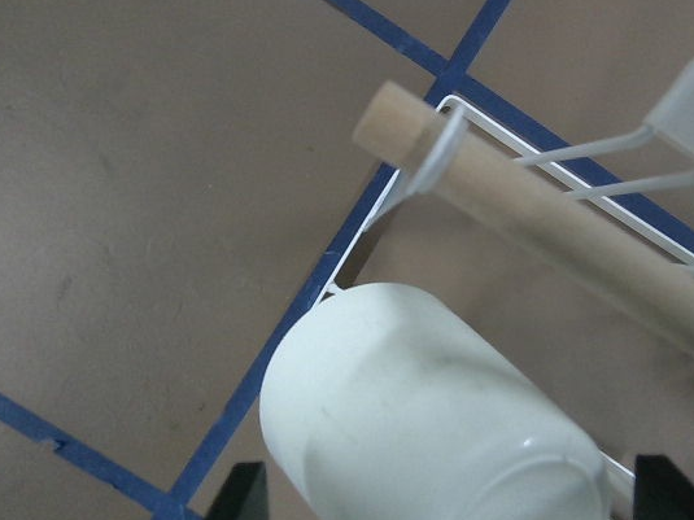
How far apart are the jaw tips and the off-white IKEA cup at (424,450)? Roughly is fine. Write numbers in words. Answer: four centimetres
